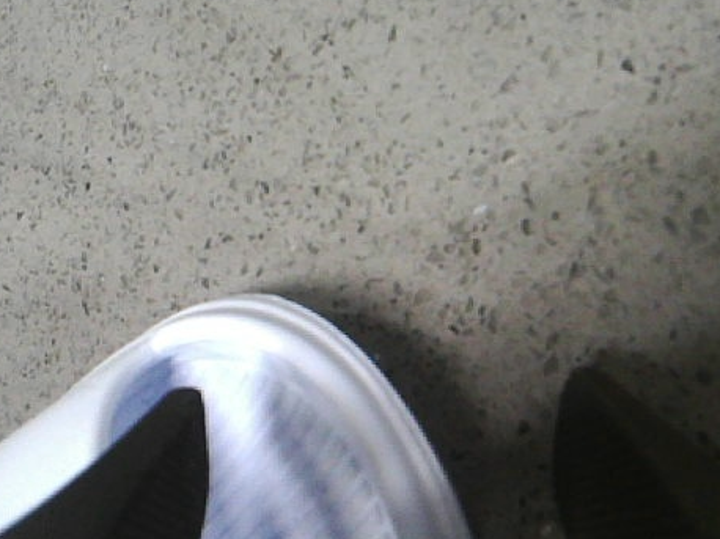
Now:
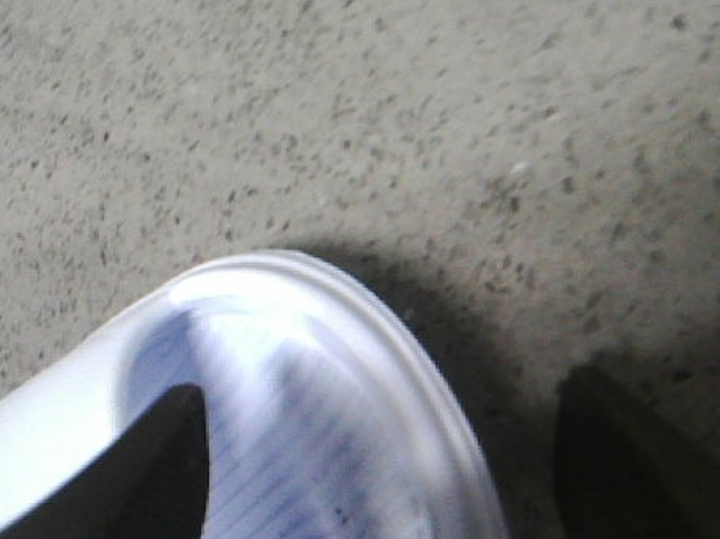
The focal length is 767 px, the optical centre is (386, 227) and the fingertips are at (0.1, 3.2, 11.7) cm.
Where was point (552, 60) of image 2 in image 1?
[509, 104]
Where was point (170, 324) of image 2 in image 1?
[152, 371]
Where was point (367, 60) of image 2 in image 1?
[334, 106]
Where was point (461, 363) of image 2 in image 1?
[428, 406]
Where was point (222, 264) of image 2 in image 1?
[200, 310]
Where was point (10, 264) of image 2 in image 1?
out of view
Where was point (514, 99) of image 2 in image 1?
[474, 143]
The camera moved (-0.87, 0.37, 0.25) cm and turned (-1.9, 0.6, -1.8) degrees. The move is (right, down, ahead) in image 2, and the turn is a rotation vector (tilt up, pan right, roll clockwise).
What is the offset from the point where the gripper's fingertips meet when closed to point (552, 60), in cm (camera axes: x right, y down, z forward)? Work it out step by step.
Same point in image 1: (509, 104)
Lens distortion: small
Corrected for the turn = (509, 104) rotated by (1.9, -0.6, 1.8) degrees = (506, 82)
Parallax in x = 506 - 552 = -46 px
Pixels from centre = 506 - 386 = 120 px
Depth = (focal length · move right - pixels from centre · move ahead) / parallax = (767 · (-0.87) - 120 · 0.25) / (-46) = (-667.29 - 30) / (-46) = -697.29 / (-46) = 15.2 cm
Right of the camera = (x - centre x) · depth / focal length = (552 - 386) · 15.2 / 767 = 3.3 cm
Down from the camera = (y - centre y) · depth / focal length = (60 - 227) · 15.2 / 767 = -3.3 cm
From the fingertips = (right, down, depth) - fingertips = (3.3, -3.3, 15.2) - (0.1, 3.2, 11.7) = (3.2, -6.5, 3.5) cm
Between the fingers? no
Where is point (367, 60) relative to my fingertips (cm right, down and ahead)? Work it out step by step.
Same point in image 1: (334, 106)
Lens distortion: small
Corrected for the turn = (334, 106) rotated by (1.9, -0.6, 1.8) degrees = (330, 78)
Parallax in x = 330 - 367 = -37 px
Pixels from centre = 330 - 386 = -56 px
Depth = (focal length · move right - pixels from centre · move ahead) / parallax = (767 · (-0.87) - (-56) · 0.25) / (-37) = (-667.29 - (-14)) / (-37) = -653.29 / (-37) = 17.7 cm
Right of the camera = (x - centre x) · depth / focal length = (367 - 386) · 17.7 / 767 = -0.4 cm
Down from the camera = (y - centre y) · depth / focal length = (60 - 227) · 17.7 / 767 = -3.9 cm
From the fingertips = (right, down, depth) - fingertips = (-0.4, -3.9, 17.7) - (0.1, 3.2, 11.7) = (-0.5, -7.1, 6.0) cm
Between the fingers? no
